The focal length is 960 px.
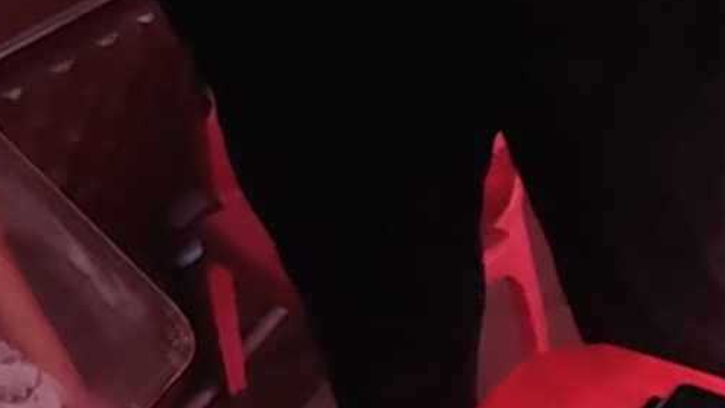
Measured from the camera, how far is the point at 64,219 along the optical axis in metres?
0.594

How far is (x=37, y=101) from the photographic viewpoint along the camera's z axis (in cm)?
113.6

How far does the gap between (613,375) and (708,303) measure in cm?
10.6

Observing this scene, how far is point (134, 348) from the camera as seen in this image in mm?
635

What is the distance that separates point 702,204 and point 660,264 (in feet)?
0.187

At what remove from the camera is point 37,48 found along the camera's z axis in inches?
44.01

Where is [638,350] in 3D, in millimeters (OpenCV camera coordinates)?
(213, 114, 749)

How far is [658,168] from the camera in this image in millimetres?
688

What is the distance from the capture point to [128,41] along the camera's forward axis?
123.3cm

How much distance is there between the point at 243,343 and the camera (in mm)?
1452

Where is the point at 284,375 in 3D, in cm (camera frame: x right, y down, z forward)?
(-12.2, 26.6, 147.2)

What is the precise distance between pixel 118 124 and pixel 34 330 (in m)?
0.595

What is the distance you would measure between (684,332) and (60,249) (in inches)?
18.64

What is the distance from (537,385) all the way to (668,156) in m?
0.192

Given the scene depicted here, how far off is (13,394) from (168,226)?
72.9 cm

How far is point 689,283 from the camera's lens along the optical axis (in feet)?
2.416

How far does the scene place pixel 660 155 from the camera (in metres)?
0.682

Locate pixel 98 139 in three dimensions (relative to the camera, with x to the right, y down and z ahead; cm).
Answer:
(-34.0, -8.2, 123.3)
